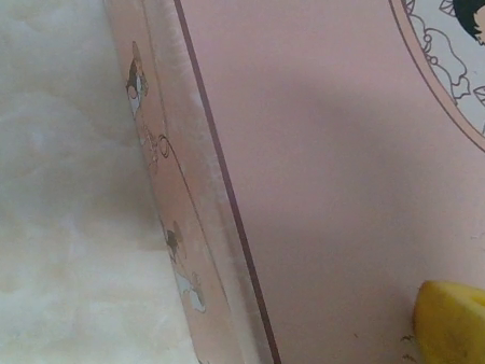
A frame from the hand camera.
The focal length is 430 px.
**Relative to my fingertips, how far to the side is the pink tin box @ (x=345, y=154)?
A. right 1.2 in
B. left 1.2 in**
A. right 1.2 in

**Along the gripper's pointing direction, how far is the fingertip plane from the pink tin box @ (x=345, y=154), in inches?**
0.5 in.

